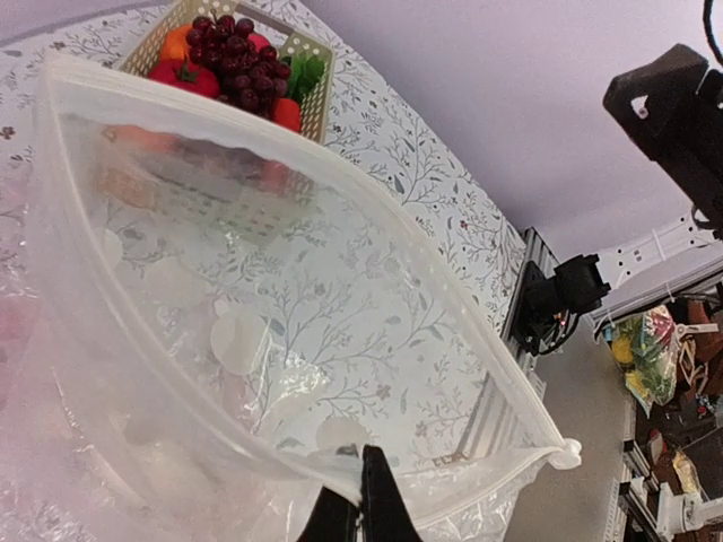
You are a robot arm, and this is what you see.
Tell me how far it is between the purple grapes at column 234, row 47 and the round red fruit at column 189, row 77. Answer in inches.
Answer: 2.2
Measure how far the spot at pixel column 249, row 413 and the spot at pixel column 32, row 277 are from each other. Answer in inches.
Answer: 8.2
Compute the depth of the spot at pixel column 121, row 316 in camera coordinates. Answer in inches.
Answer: 10.0
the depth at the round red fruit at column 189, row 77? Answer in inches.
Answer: 12.4
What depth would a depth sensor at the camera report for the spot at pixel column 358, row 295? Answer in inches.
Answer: 15.5
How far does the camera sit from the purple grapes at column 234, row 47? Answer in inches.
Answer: 13.0
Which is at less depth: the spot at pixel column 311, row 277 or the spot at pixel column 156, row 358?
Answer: spot at pixel column 156, row 358
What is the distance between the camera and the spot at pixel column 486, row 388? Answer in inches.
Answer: 16.7
